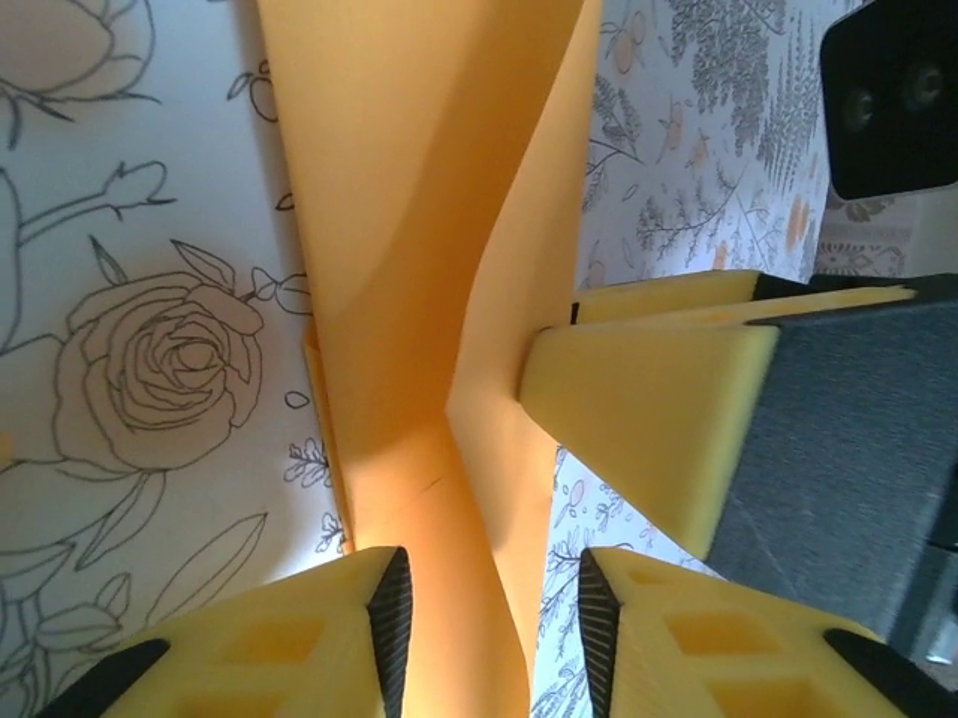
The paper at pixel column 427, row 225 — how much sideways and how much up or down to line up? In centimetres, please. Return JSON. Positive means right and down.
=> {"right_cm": -1.2, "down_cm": -4.8}
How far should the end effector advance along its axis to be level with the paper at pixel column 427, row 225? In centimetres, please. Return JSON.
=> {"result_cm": 3.4}
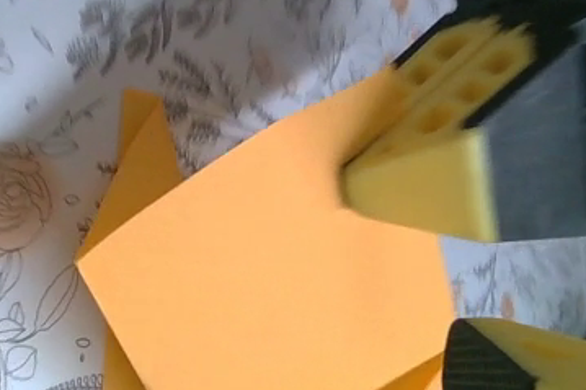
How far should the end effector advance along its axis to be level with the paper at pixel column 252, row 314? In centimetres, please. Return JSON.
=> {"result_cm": 5.9}
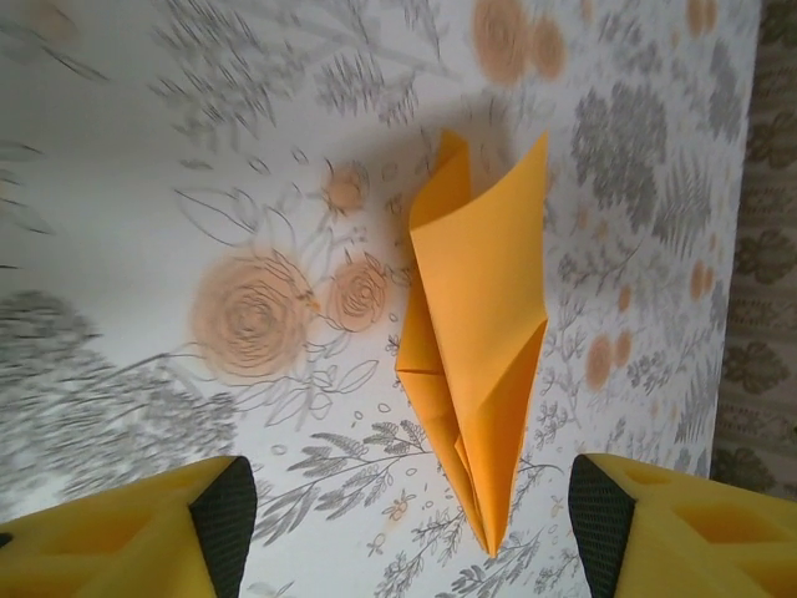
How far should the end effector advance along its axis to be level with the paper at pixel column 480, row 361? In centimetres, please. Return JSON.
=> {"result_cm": 10.6}
